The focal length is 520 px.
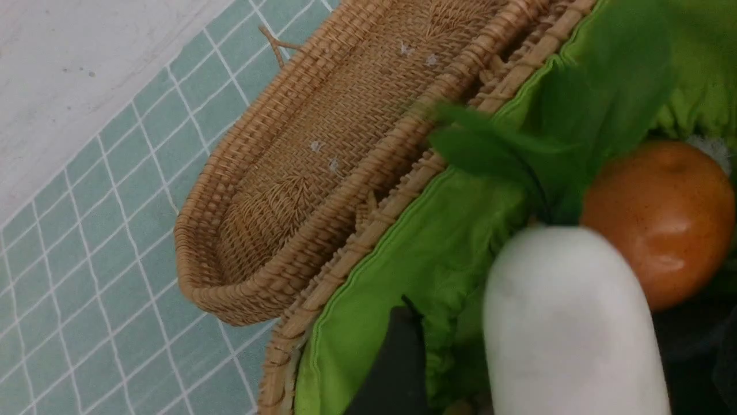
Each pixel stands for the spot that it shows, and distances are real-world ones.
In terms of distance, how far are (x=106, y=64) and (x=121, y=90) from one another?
0.030 metres

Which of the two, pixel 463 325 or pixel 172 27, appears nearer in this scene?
pixel 463 325

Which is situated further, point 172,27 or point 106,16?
point 172,27

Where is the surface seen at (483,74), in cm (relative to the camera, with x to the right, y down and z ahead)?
(4.3, -5.4, 20.2)

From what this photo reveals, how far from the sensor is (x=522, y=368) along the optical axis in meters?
0.165

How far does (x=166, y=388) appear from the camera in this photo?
0.373 m

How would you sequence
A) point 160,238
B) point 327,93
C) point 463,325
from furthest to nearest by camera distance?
point 160,238, point 327,93, point 463,325

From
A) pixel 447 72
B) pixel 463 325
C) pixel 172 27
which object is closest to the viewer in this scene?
pixel 447 72

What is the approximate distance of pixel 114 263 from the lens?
17.29 inches

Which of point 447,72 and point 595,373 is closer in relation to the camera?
point 595,373

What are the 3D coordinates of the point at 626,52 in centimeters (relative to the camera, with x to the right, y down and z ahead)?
(9.3, -5.9, 19.0)

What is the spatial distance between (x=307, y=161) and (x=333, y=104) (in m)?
0.046

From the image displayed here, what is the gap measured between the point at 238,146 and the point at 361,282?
202 millimetres

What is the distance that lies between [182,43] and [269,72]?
4.49 inches

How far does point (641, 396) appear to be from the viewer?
155mm

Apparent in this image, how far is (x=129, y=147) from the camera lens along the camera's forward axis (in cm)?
47.5

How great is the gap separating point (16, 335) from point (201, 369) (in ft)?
0.761

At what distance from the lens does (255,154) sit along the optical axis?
1.208 ft

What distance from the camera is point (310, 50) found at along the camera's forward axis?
35.4 cm

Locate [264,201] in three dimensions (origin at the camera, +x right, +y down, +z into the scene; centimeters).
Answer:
(-6.6, -0.8, 32.0)

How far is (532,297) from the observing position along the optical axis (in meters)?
0.170

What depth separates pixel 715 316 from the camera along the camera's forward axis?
199mm

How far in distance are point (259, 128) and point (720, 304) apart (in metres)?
0.283
